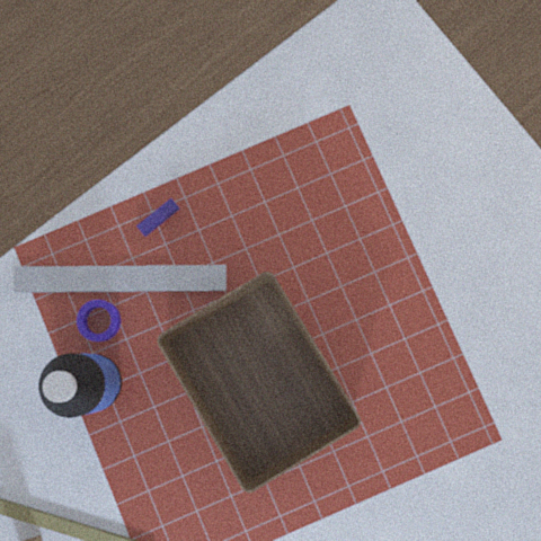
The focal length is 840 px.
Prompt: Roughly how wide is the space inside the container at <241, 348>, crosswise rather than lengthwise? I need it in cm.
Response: Roughly 13.7cm

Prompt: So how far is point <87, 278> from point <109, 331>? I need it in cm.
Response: Roughly 7.0cm

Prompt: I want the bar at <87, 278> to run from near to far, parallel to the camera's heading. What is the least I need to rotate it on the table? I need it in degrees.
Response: Roughly 88°

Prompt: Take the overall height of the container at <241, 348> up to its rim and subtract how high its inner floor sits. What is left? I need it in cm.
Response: Roughly 9.8cm

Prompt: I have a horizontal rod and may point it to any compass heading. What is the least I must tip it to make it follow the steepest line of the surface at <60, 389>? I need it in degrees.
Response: Roughly 0°

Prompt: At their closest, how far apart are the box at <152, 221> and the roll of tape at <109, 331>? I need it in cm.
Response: Roughly 8.8cm

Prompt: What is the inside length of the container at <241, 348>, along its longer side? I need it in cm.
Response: Roughly 18.4cm

